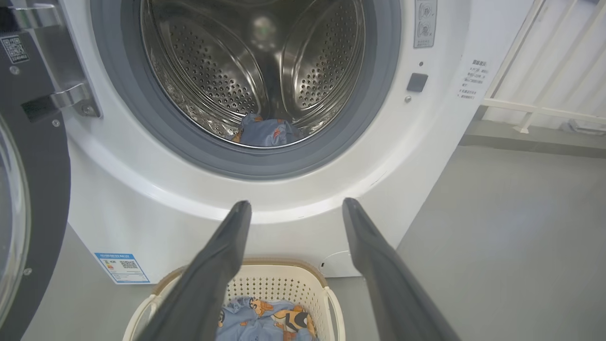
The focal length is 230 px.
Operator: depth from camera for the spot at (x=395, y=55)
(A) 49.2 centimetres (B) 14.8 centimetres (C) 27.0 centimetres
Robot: (C) 27.0 centimetres
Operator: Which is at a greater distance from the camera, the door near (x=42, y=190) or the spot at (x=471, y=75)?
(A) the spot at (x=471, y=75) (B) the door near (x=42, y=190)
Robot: (A) the spot at (x=471, y=75)
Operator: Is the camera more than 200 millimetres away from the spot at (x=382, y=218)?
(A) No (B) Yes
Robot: (B) Yes
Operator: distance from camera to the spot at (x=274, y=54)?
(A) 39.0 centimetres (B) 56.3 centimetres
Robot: (B) 56.3 centimetres
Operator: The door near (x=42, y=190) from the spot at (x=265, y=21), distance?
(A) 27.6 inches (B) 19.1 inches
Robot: (B) 19.1 inches
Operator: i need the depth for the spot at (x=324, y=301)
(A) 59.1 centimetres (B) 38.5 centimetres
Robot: (B) 38.5 centimetres
